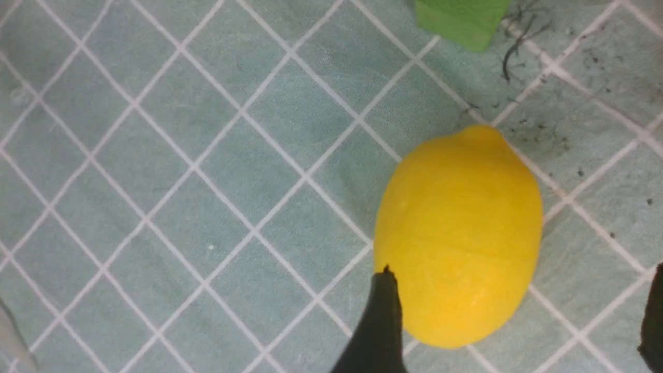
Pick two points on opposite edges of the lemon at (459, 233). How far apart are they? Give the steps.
Real size ≈ 7.5 cm
Edge pixels: (416, 148), (504, 323)
Size in pixels = √((504 − 416)² + (323 − 148)²) = 196 px
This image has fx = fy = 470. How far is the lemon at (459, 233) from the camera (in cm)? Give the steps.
Distance from the camera = focal length × real size / size in pixels = 470 × 7.5 / 196 = 18.0 cm
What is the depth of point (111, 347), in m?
0.265
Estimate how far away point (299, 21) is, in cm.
24.4
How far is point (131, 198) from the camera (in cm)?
26.2
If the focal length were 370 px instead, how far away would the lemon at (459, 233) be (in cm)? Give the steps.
Distance from the camera = focal length × real size / size in pixels = 370 × 7.5 / 196 = 14.2 cm
